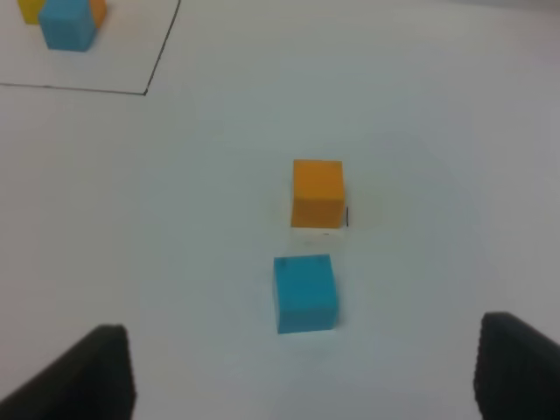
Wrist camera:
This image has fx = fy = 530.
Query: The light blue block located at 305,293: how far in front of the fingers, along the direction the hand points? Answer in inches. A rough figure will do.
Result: Around 8 in forward.
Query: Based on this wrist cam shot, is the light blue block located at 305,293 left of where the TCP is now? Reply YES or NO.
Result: NO
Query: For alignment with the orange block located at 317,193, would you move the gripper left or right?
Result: The answer is right.
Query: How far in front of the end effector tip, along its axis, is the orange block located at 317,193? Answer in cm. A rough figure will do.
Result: Approx. 28 cm.
